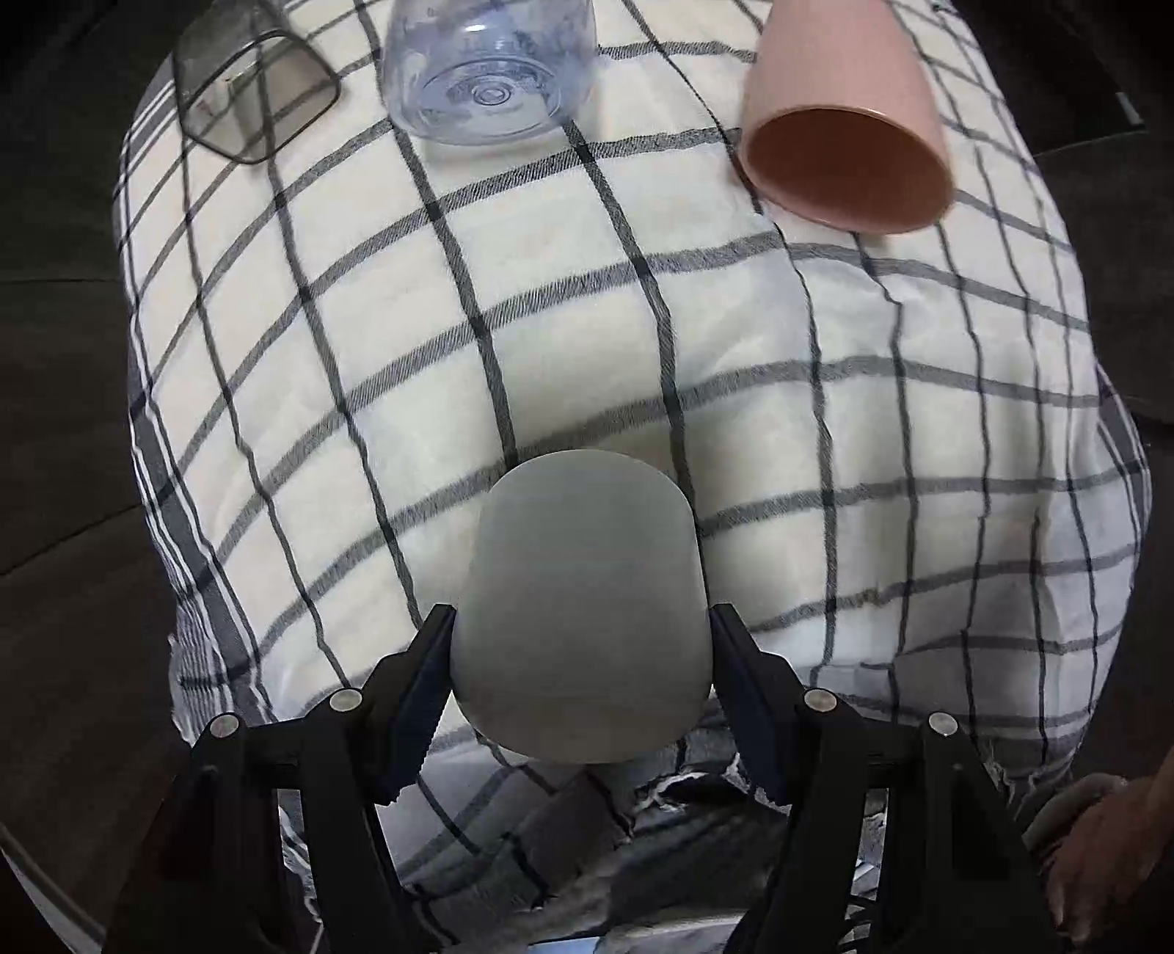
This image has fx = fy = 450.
To pick up the white cup @ <579, 609>, how wide is it across?
(1) 10.1 centimetres
(2) 5.8 centimetres
(3) 17.6 centimetres
(2)
Can you see whether the white cup @ <579, 609> or the checked cloth @ <513, 352> is farther from the camera?
(1) the checked cloth
(2) the white cup
(1)
